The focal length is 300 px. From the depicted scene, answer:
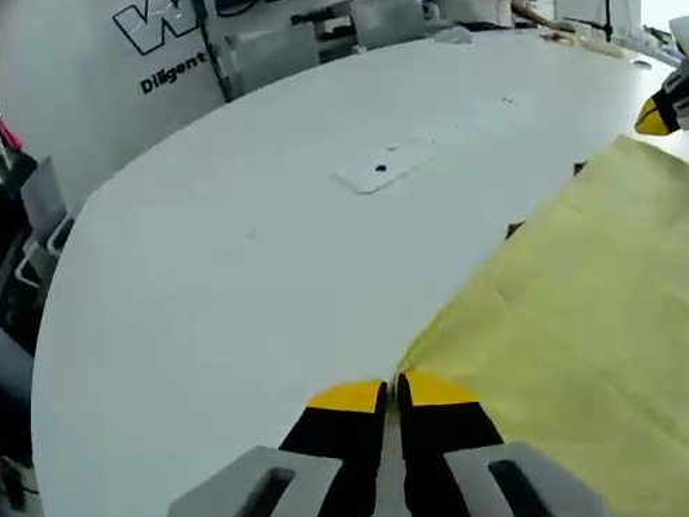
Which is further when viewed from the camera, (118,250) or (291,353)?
(118,250)

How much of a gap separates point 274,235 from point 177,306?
9.5 centimetres

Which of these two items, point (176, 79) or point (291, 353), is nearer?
point (291, 353)

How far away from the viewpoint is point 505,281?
0.464ft

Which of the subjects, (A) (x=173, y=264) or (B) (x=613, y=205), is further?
(A) (x=173, y=264)

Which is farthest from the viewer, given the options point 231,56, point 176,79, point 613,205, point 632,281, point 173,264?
point 176,79

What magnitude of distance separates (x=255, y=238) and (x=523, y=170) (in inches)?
8.86

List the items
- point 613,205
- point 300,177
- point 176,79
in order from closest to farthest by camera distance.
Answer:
point 613,205
point 300,177
point 176,79

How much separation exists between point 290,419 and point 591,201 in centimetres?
23.8

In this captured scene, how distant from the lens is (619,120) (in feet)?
0.773

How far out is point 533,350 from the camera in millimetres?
111

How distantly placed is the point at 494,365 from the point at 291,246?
151mm

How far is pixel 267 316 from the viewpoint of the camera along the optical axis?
174 millimetres

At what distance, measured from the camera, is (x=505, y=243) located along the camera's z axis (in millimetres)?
159

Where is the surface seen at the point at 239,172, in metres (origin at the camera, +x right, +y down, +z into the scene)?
(-0.122, -0.097, 0.320)

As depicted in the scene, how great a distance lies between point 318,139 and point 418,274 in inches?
8.88

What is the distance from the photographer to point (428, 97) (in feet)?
1.160

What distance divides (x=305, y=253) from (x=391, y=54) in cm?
68.8

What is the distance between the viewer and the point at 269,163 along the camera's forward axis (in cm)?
31.2

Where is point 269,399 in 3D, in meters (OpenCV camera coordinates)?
(-0.040, 0.072, 0.138)

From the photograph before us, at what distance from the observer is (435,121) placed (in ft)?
0.968

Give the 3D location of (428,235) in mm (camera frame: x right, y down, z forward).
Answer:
(53, -15, 185)

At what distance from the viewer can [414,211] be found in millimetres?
204
